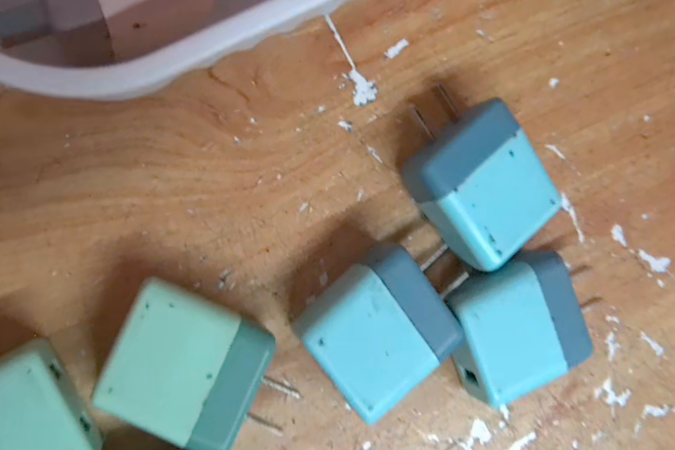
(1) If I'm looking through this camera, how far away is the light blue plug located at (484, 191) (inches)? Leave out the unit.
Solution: 8.8
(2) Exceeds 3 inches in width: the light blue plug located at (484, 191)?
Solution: No
